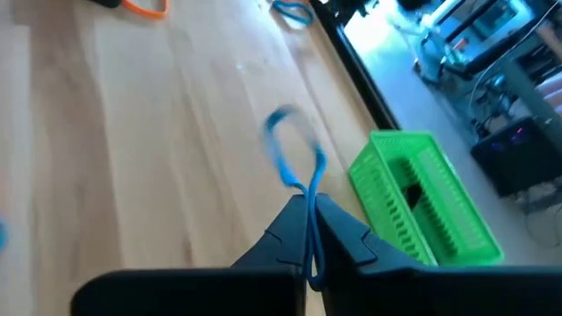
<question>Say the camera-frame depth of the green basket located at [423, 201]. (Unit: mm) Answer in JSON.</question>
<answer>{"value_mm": 341}</answer>
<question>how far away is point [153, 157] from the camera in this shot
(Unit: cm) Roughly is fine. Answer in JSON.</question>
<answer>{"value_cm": 23}</answer>
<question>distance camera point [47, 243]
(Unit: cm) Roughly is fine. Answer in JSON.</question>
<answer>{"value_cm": 17}</answer>
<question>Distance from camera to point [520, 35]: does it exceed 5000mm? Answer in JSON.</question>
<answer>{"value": false}</answer>
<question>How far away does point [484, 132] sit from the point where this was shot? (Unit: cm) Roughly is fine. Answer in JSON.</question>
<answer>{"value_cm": 266}</answer>
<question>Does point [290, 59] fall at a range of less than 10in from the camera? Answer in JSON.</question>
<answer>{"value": false}</answer>
